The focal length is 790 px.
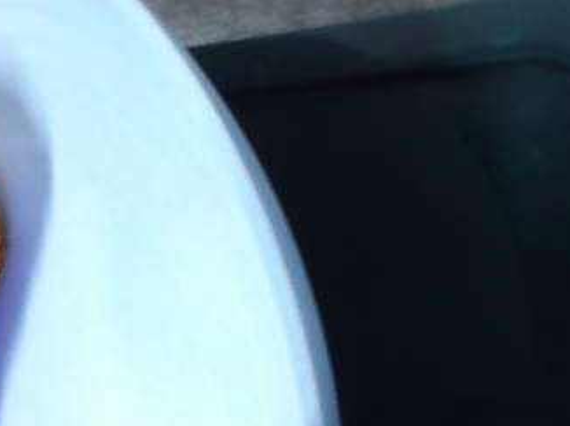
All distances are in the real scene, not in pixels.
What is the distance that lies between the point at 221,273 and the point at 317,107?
0.118ft

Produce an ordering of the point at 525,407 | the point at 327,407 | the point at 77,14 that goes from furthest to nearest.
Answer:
the point at 77,14 > the point at 525,407 > the point at 327,407

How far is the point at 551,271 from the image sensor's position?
0.406ft

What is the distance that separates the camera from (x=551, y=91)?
0.124 metres

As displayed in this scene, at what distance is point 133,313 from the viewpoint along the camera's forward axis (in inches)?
6.25

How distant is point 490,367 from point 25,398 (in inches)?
4.26

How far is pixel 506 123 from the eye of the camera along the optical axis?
0.423ft

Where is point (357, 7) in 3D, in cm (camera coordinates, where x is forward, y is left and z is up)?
(14.9, -1.3, 3.8)

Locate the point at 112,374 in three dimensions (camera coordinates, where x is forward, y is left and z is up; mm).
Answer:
(164, 36, -34)

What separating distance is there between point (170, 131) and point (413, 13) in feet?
0.155

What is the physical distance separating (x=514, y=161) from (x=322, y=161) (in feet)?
0.121

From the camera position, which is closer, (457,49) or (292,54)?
(457,49)

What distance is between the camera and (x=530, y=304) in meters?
0.125

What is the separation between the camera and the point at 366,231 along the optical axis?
0.143 m

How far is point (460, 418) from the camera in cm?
13.2

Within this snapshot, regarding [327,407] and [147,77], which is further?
[147,77]

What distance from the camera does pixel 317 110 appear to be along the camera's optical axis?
0.149 m

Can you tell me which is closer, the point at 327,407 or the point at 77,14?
the point at 327,407

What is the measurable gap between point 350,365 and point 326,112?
0.048 metres

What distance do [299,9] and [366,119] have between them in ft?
0.093

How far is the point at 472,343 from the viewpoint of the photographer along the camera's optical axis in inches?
5.15

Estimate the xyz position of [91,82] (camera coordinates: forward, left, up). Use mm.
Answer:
(154, 36, 24)

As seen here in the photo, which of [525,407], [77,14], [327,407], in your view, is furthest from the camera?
[77,14]
